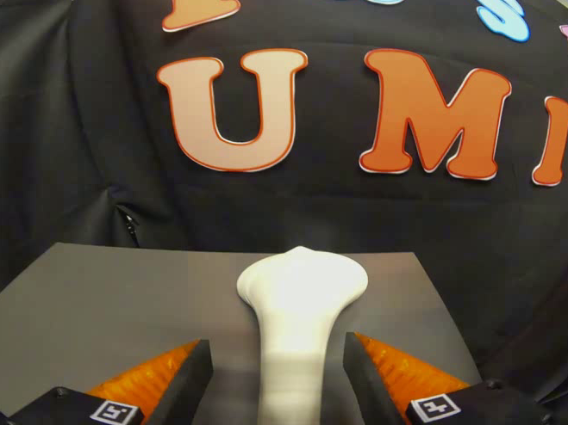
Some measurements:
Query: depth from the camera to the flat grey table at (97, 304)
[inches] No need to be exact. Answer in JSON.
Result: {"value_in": 9}
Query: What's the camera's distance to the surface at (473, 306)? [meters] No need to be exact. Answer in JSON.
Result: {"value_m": 0.66}
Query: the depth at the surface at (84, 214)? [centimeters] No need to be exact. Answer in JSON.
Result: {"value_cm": 62}
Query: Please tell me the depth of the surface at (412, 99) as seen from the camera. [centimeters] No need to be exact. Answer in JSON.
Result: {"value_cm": 49}
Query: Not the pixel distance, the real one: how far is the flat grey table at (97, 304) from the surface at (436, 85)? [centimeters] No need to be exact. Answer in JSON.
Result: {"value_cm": 69}
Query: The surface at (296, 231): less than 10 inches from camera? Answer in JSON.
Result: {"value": false}
